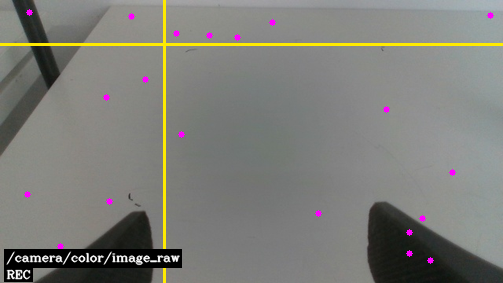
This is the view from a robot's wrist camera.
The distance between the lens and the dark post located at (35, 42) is 15.3in.
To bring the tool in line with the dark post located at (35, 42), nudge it left.
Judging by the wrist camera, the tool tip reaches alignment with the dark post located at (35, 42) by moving up.
